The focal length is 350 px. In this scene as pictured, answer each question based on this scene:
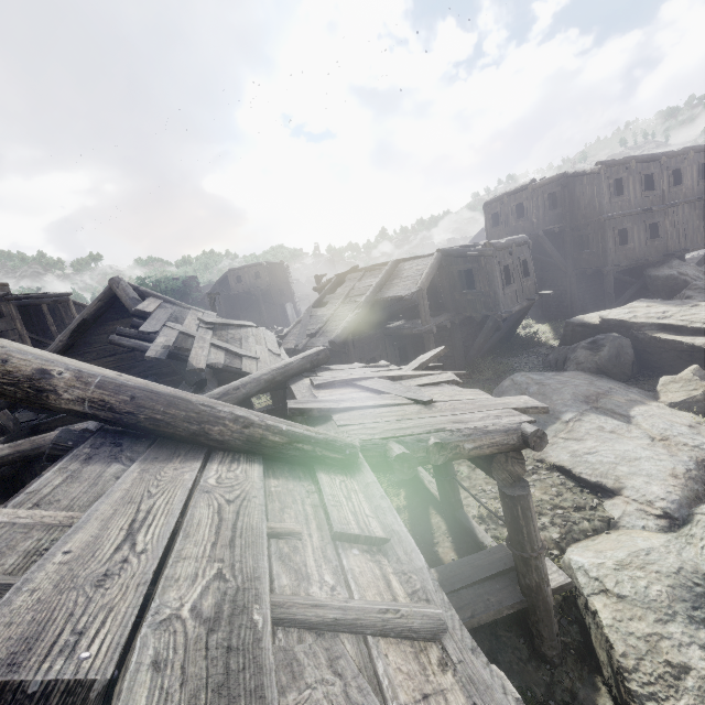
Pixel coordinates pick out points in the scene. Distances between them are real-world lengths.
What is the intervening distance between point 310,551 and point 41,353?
2.58 m

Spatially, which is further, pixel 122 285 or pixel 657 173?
pixel 657 173

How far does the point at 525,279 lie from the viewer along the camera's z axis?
17.1 metres

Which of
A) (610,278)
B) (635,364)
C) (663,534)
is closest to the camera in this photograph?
(663,534)

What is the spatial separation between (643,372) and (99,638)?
635 inches

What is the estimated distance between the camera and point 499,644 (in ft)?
17.5

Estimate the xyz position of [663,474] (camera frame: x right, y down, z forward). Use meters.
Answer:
(6.00, 2.35, 6.79)

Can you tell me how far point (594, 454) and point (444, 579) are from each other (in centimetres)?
495

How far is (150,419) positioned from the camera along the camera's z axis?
290 centimetres

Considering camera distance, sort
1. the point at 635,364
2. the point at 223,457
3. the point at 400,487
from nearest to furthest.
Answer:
the point at 223,457 < the point at 400,487 < the point at 635,364

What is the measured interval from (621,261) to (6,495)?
29.3 metres

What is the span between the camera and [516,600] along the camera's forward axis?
199 inches

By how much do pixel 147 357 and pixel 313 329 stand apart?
33.5 ft

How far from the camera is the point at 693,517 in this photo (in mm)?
6035

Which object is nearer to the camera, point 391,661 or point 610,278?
point 391,661

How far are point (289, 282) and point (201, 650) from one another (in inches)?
1883

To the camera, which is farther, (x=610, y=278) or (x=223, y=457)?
(x=610, y=278)

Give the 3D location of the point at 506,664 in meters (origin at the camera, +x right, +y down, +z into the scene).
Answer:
(2.26, 4.59, 5.18)

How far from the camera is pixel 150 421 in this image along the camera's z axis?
2904 mm

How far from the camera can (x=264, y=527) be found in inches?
78.9

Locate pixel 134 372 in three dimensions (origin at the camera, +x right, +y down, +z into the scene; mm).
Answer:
(-6958, 652, 11273)

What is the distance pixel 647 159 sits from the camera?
1998cm

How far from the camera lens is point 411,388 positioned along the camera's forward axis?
592cm
